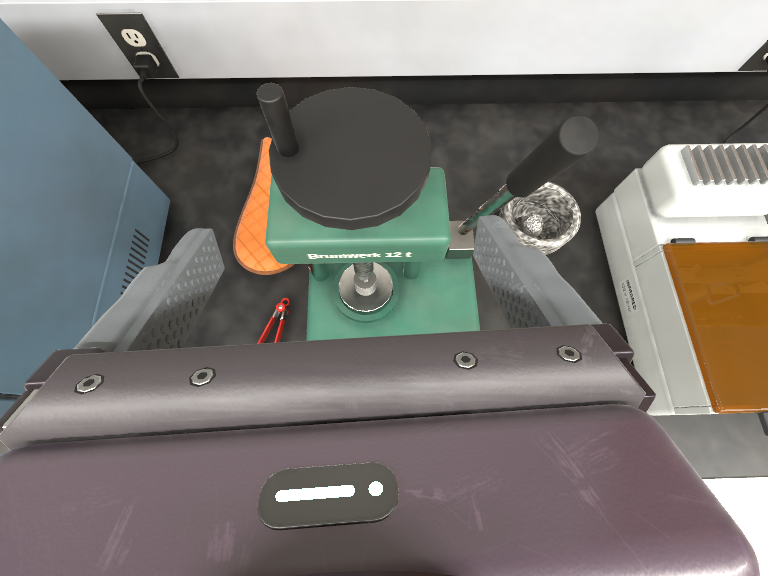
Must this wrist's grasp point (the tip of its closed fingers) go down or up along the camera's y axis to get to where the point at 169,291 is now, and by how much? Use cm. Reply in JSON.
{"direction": "down", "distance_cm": 2.1}

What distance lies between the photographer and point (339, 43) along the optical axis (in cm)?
65.8

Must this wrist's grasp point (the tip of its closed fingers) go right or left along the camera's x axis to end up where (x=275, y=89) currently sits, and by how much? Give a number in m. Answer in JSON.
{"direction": "left", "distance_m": 0.050}

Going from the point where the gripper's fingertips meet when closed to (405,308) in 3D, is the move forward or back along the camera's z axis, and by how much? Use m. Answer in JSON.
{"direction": "forward", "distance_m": 0.397}

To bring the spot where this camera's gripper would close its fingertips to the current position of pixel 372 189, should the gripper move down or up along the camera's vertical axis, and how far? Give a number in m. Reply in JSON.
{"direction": "up", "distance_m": 0.049}

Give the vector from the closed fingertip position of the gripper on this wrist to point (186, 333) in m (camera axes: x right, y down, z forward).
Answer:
(-0.052, 0.035, -0.035)

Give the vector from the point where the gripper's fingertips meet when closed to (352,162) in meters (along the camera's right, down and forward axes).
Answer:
(-0.008, -0.070, 0.105)

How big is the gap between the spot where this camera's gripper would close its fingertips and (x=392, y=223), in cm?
20.2

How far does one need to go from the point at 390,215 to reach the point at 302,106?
0.371 feet

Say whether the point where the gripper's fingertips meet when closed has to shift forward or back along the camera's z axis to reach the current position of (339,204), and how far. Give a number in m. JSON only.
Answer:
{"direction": "forward", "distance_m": 0.093}

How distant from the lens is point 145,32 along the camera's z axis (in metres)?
0.627

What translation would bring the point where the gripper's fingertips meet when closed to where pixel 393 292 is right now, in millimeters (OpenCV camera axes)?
(29, 27, 393)

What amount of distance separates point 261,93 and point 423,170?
0.115 m

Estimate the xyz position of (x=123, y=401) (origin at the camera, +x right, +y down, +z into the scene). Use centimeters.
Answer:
(-4.6, 2.0, 6.6)

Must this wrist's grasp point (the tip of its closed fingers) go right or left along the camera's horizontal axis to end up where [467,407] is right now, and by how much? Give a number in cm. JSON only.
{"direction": "right", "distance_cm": 3.0}

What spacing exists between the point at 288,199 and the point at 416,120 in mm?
114

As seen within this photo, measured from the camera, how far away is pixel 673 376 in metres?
0.534

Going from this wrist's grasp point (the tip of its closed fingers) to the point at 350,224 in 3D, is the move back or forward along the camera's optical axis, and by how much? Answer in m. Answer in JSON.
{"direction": "forward", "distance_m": 0.094}

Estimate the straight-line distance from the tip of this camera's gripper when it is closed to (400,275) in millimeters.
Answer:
417

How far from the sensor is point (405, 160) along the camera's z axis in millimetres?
268
